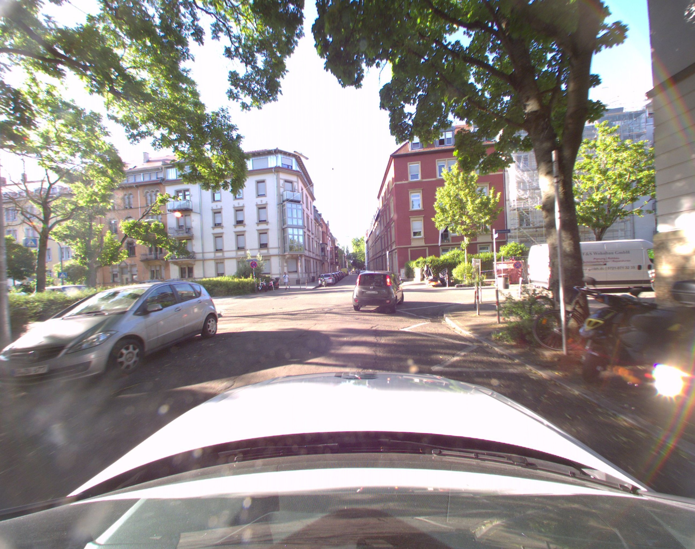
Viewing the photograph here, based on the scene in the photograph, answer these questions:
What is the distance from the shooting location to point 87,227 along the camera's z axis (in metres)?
25.7

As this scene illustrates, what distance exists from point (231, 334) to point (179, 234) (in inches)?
1331

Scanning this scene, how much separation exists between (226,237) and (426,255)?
83.9 ft

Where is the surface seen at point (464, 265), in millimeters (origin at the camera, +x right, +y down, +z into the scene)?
(8872, -596, 20545)

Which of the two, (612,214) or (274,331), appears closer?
(274,331)

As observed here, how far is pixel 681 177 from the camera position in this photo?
534cm

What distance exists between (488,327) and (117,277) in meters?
47.8

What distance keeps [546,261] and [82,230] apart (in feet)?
121

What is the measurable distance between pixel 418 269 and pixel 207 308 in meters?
21.9

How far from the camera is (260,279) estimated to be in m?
24.6

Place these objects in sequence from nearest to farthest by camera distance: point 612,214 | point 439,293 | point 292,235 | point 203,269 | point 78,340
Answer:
point 78,340 < point 439,293 < point 612,214 < point 292,235 < point 203,269

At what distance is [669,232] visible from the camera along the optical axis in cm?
552

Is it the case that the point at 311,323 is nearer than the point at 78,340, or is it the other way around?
the point at 78,340

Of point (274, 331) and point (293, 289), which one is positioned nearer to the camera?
point (274, 331)

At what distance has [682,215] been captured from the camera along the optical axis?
5.34 meters

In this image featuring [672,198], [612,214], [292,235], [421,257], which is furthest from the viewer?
[292,235]

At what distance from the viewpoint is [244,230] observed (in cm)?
3351

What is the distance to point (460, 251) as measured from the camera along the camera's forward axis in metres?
25.9

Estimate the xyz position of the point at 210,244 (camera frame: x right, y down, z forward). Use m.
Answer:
(-18.87, -3.67, 34.46)

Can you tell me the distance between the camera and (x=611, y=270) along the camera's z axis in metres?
11.9

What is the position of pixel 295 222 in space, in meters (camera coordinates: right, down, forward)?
(-7.44, -6.52, 34.05)

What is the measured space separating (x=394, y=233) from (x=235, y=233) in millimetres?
20467

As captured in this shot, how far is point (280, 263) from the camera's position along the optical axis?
32866 millimetres
